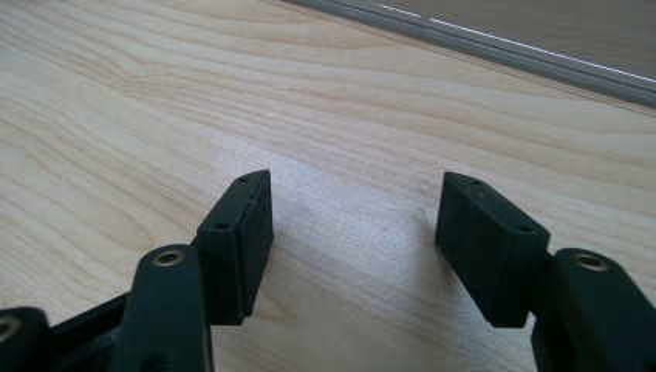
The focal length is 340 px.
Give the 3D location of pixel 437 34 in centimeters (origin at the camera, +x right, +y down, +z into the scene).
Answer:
(5.1, -7.0, 15.5)

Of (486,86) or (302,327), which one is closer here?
(302,327)

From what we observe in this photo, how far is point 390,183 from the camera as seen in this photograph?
0.119 m

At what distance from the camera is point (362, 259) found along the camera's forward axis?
0.347 ft

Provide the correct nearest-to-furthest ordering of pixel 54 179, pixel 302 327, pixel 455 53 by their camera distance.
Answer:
pixel 302 327 < pixel 54 179 < pixel 455 53

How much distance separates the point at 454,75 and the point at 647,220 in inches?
3.39

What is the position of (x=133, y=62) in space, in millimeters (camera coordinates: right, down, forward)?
(-87, -55, 149)

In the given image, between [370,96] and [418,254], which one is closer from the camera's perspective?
[418,254]

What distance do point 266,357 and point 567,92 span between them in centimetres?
15.3

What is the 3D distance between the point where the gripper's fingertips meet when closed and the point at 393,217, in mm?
14

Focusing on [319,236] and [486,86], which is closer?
[319,236]

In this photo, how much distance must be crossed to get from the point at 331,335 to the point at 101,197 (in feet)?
0.299

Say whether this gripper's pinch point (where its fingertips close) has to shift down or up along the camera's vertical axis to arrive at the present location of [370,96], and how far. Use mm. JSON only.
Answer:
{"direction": "up", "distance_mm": 43}

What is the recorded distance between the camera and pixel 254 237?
77 mm

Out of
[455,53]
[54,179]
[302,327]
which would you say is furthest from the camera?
[455,53]

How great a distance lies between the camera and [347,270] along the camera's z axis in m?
0.104

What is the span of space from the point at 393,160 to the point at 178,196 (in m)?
0.077

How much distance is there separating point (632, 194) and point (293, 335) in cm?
12.5

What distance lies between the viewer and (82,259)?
0.106 metres

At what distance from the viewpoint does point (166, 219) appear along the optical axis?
112 millimetres

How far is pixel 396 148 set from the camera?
0.415ft

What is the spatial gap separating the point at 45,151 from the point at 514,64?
7.65 inches

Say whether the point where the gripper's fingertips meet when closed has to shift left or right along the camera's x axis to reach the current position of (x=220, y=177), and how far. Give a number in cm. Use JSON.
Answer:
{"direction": "left", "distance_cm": 4.7}

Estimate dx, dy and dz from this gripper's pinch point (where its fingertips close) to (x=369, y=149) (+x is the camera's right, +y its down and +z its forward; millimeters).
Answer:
(7, -20, 14)

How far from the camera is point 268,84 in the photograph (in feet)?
0.466

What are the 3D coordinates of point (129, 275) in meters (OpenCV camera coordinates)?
(-0.061, 0.028, 0.103)

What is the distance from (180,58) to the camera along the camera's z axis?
5.92 inches
